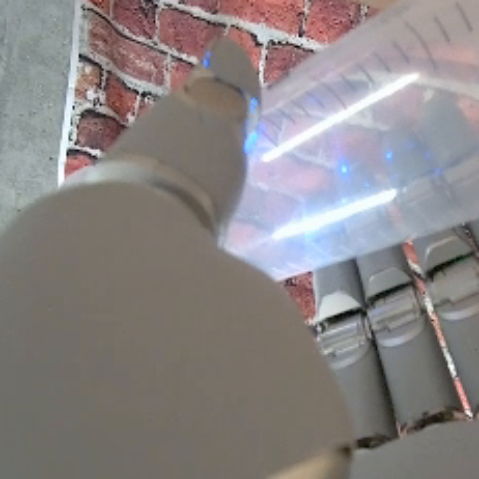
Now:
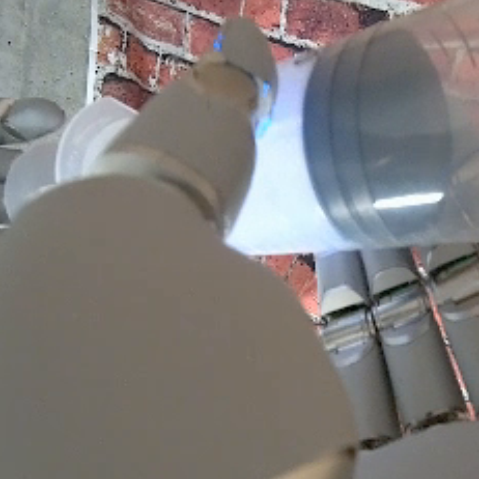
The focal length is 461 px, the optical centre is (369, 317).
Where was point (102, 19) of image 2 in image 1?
[83, 58]
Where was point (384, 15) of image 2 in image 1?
hidden
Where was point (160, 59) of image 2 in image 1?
[140, 96]
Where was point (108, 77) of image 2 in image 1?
[86, 113]
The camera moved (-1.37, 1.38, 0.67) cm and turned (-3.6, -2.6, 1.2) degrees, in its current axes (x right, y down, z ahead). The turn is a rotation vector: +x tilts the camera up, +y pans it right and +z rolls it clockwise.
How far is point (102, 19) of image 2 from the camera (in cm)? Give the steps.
Same point in image 1: (83, 58)
Lens distortion: small, but non-square pixels can throw off triangulation
Estimated depth ≈ 79.8 cm
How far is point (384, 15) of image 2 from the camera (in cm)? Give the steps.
Same point in image 1: hidden, so can't triangulate
Estimated depth ≈ 62.6 cm
